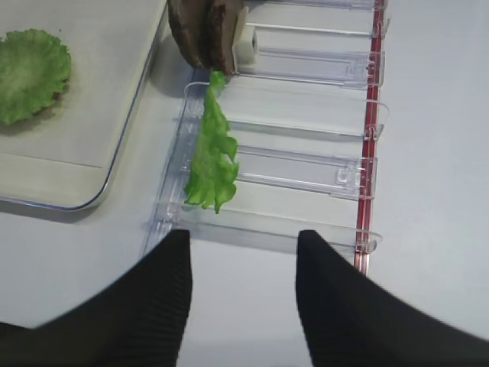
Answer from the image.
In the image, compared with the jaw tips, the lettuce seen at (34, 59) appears higher.
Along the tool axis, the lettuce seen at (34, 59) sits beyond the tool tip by 299 mm.
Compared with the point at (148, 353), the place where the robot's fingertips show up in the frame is higher.
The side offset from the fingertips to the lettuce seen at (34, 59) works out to 215 mm left.
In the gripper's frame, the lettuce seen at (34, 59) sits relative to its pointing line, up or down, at 33 mm up.
